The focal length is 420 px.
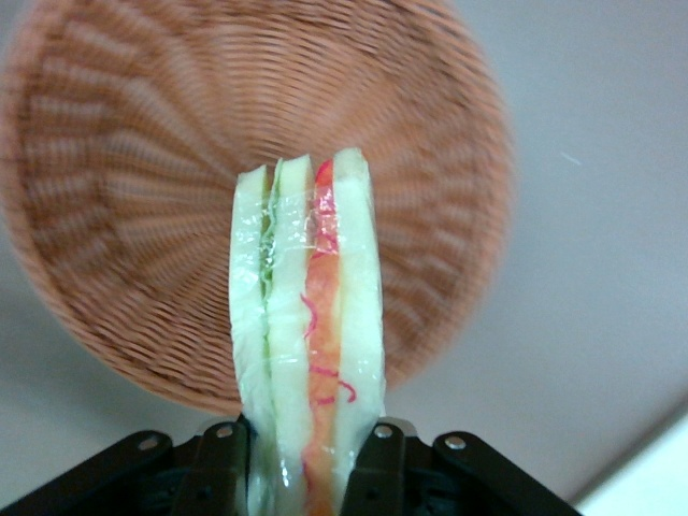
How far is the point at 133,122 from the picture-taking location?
0.859ft

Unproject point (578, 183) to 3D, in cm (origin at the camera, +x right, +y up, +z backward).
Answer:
(16.3, 5.7, -29.2)

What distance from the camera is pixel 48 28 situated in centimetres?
20.9

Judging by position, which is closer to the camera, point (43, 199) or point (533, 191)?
point (43, 199)

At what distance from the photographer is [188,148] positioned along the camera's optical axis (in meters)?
0.266

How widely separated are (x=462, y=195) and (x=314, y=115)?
105 mm

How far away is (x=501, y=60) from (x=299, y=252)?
0.218 m

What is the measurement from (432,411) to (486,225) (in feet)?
0.600

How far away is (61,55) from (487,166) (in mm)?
240

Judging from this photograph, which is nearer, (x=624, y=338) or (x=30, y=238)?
(x=30, y=238)

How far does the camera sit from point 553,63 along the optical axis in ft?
0.871

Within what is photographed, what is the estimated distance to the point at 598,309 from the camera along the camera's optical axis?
1.071ft

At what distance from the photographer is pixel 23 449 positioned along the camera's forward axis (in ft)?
1.167

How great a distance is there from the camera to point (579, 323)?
331mm

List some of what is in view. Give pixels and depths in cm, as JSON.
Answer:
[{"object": "basket", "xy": [128, 194], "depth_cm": 27.5}, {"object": "sandwich", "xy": [313, 324], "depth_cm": 11.9}]

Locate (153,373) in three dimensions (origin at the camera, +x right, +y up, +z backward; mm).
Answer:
(-130, -74, -277)

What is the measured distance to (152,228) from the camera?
0.924 ft

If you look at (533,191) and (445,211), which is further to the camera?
(533,191)
